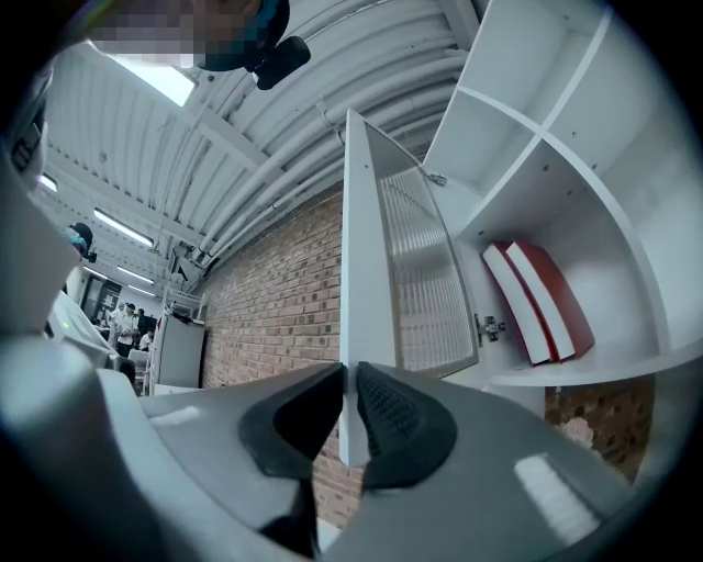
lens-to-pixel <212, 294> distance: 2.10 m
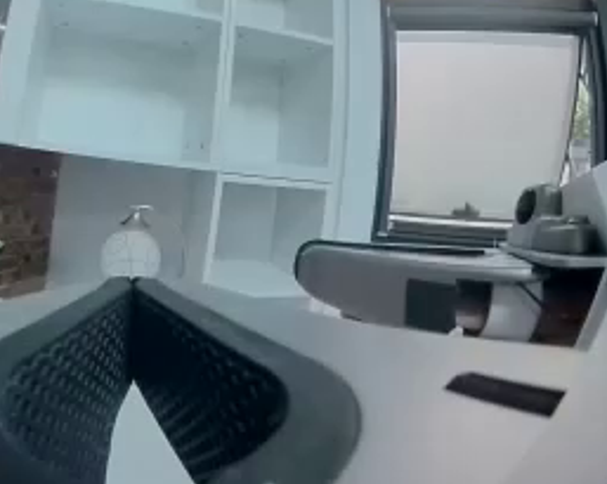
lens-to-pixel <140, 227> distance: 0.75 m
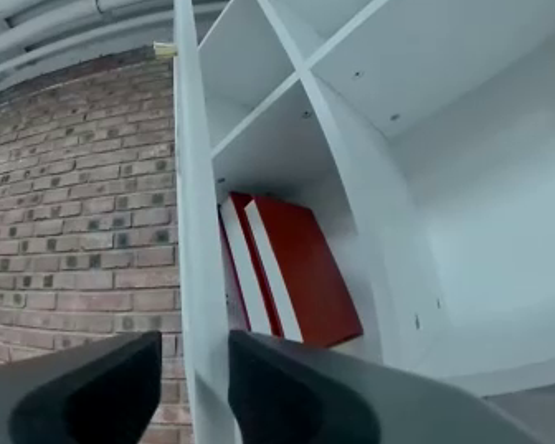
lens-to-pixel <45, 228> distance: 0.57 m
